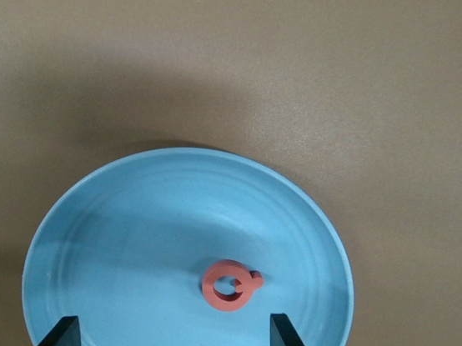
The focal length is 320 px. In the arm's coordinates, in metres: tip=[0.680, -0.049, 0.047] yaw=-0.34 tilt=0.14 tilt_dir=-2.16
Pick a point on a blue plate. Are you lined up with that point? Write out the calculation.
Blue plate: pixel (138, 249)
Spot straight below the gripper: (182, 276)
Gap right in the image ≈ -0.028 m
Gap up in the image ≈ 0.019 m
Image right, in the arm's axes = (cos(yaw), sin(yaw)) = (cos(-0.34), sin(-0.34)) = (0.943, -0.333)
Image up, in the arm's axes = (-sin(yaw), cos(yaw)) = (0.333, 0.943)
Move = gap right · image right + gap up · image up = -0.028 · (0.943, -0.333) + 0.019 · (0.333, 0.943) = (-0.020, 0.027) m
Goal = tip + move = (0.680, -0.049) + (-0.020, 0.027) = (0.660, -0.022) m
Length of the move = √((-0.020)² + 0.027²) = 0.034 m
Lined up (within 0.02 m)? 0.034 ≥ 0.02, so no
